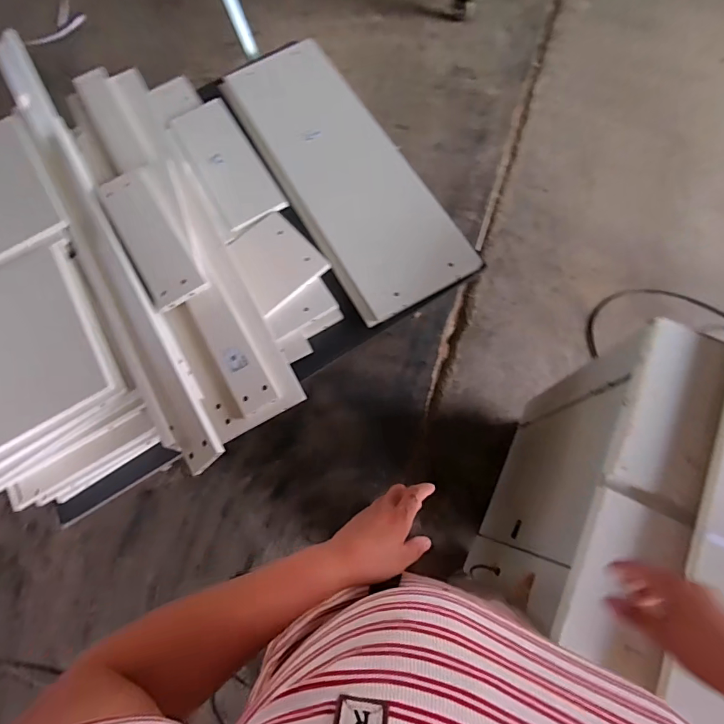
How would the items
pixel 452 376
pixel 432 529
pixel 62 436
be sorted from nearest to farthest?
pixel 62 436
pixel 432 529
pixel 452 376

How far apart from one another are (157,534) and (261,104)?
1.503m

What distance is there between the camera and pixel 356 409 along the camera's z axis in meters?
1.539

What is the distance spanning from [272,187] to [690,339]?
1094 mm

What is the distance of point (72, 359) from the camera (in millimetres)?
1020

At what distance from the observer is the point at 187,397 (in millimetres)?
827

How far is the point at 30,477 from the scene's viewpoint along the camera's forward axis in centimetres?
97.4

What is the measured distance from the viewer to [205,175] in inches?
48.72

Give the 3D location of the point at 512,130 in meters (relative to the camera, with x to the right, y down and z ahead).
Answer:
(0.743, -1.140, 2.041)

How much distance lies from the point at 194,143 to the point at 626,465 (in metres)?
1.398

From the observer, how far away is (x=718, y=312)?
63.85 inches

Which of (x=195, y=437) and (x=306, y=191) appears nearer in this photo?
(x=195, y=437)

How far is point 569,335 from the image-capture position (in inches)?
63.79

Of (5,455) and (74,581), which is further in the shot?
(74,581)

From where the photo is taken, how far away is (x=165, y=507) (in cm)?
148.7

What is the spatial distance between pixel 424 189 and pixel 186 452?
0.912 metres

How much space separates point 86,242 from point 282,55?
36.09 inches

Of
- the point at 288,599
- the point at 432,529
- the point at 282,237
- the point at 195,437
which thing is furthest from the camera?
the point at 432,529

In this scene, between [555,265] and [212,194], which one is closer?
[212,194]

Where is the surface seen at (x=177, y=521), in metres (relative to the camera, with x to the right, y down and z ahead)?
(-0.663, 0.573, 1.487)

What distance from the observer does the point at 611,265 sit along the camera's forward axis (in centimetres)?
199.1

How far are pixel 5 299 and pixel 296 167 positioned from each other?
2.682ft

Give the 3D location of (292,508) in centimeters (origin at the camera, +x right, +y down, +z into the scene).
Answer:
(-24.2, 51.4, 145.4)
